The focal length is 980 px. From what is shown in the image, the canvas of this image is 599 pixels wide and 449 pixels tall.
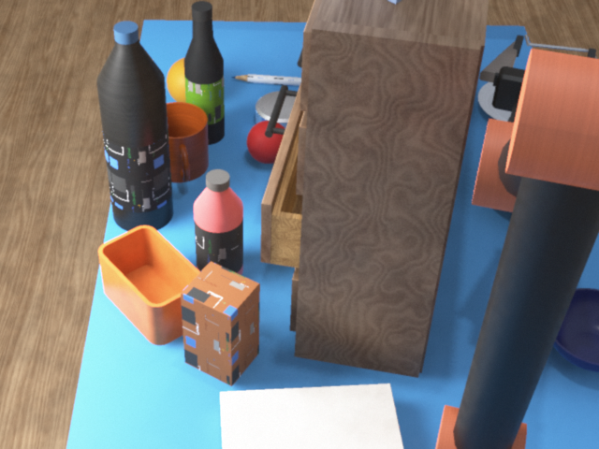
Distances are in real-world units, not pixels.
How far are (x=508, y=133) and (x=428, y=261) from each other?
0.266 m

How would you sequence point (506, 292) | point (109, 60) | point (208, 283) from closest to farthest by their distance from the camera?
1. point (506, 292)
2. point (208, 283)
3. point (109, 60)

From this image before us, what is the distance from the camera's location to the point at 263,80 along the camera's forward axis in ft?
5.478

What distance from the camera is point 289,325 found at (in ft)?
4.178

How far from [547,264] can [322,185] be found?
1.294ft

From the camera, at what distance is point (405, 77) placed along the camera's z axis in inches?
36.68

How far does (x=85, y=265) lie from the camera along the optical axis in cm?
225.1

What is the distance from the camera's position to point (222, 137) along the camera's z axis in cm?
155.7

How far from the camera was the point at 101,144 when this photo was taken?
8.478 ft

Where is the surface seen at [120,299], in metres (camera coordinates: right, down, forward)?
(-0.232, 0.098, 1.263)

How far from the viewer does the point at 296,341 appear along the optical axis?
47.87 inches

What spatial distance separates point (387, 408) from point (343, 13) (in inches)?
18.42

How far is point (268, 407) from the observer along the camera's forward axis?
113.7cm

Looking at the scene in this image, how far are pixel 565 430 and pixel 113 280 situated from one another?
0.587 metres

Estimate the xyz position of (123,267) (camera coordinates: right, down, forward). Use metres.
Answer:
(-0.238, 0.057, 1.313)

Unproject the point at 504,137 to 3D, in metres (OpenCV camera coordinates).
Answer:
(0.177, -0.075, 0.847)

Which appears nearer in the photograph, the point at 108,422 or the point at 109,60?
the point at 108,422

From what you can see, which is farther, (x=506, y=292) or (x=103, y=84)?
(x=103, y=84)

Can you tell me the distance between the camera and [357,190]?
1035 millimetres

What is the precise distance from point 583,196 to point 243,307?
0.583m

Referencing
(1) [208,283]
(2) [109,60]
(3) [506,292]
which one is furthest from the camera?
(2) [109,60]

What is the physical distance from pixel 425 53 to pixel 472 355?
480 mm
